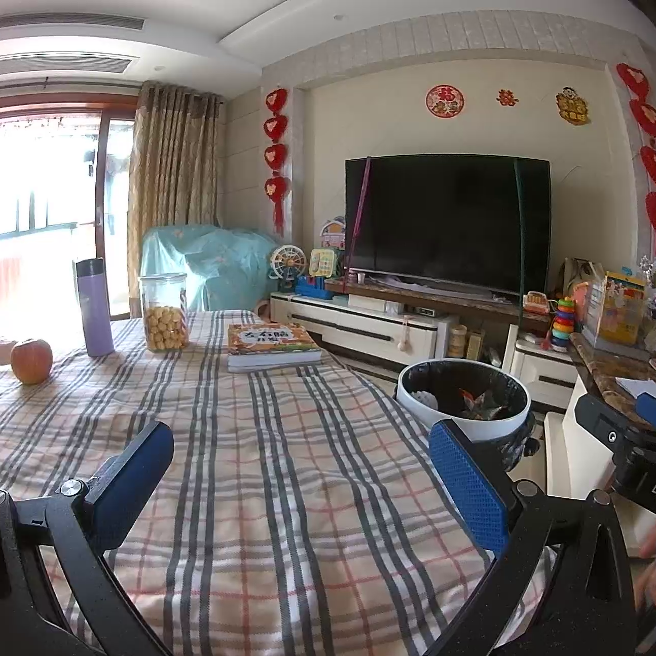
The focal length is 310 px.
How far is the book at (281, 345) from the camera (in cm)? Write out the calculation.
Actual size ≈ 15.5 cm
Edge pixels: (229, 348), (316, 344)
Size in the image = √((316 − 229)² + (348 − 344)²) = 87 px
Distance = focal length × actual size / size in the image = 310 × 15.5 / 87 = 55.2 cm
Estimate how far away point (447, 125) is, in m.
1.402
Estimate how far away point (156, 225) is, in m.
2.397
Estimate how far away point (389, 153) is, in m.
1.701
